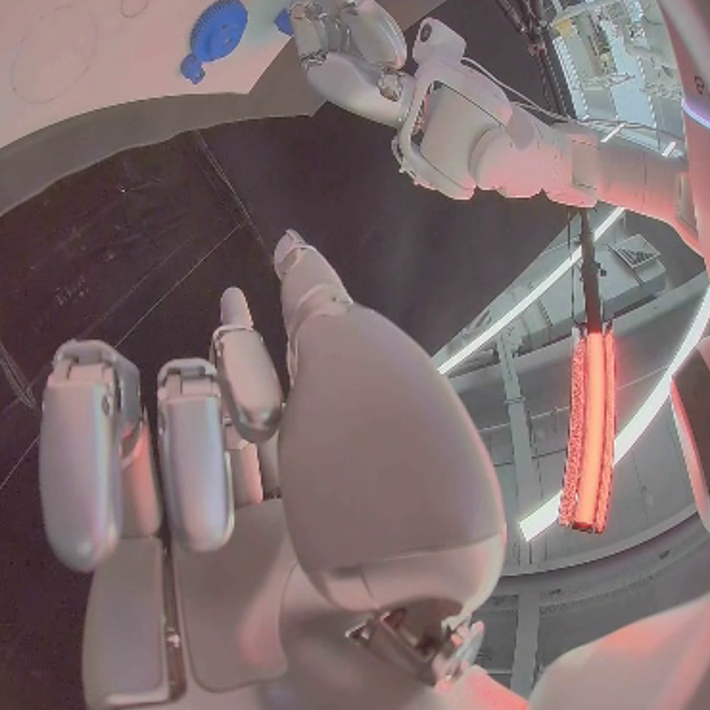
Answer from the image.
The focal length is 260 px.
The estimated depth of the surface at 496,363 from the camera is 9.7 ft.
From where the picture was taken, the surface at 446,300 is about 4.2 ft away.
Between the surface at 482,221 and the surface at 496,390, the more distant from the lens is the surface at 496,390.
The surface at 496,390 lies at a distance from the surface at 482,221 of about 7.0 ft.
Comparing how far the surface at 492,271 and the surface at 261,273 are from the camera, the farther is the surface at 492,271.
